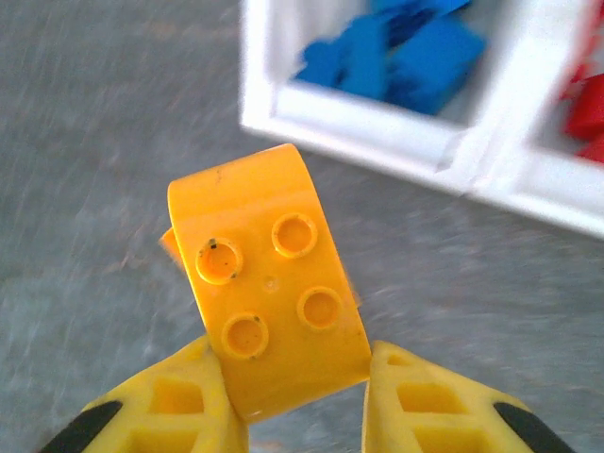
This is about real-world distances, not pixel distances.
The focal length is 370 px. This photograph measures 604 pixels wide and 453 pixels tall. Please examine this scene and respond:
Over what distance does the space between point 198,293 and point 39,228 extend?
0.689ft

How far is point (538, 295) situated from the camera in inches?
7.23

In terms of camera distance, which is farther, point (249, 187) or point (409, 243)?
point (409, 243)

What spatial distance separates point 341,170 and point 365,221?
0.034m

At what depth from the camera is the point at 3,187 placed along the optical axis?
240 mm

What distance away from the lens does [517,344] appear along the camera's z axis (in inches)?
7.05

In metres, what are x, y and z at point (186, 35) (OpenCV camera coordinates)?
(-0.083, -0.130, 0.253)

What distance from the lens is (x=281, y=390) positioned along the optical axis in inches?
3.01

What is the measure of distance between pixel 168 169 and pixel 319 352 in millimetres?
186

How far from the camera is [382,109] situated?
0.556 ft

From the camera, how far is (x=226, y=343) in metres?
0.075

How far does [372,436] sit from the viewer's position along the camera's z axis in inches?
2.41

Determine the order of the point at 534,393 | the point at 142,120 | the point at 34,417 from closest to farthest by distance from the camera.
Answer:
the point at 534,393, the point at 34,417, the point at 142,120

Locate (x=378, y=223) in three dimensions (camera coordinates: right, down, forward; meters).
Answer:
(0.040, 0.000, 0.203)

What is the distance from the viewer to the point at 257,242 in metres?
0.078

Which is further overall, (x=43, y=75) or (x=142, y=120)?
(x=43, y=75)

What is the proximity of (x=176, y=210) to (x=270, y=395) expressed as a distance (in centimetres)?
4.3

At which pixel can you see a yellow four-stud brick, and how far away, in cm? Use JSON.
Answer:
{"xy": [269, 283], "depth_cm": 7.6}
